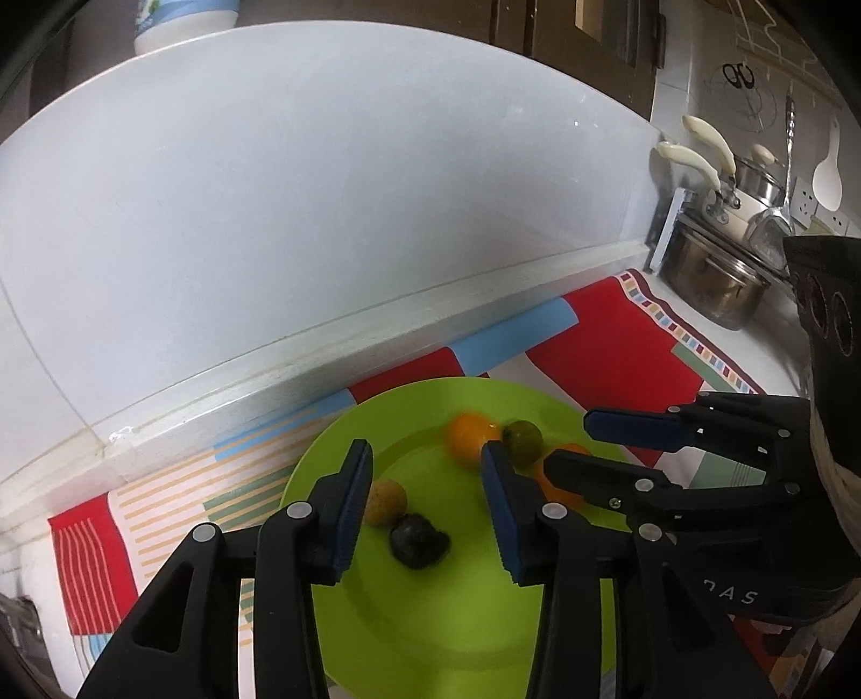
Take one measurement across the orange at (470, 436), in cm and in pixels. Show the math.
Actual size ≈ 3.2 cm
Opposite edges: (453, 458), (486, 417)
Apparent size = √((486 - 453)² + (458 - 417)²) = 53 px
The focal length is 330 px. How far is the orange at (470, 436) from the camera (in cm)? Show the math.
Distance = focal length · actual size / apparent size = 330 · 3.2 / 53 = 19.9 cm
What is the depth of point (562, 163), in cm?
23.4
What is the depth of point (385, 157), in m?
0.157
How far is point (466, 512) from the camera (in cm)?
17.7
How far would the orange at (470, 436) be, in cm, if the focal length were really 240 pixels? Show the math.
Distance = focal length · actual size / apparent size = 240 · 3.2 / 53 = 14.5 cm
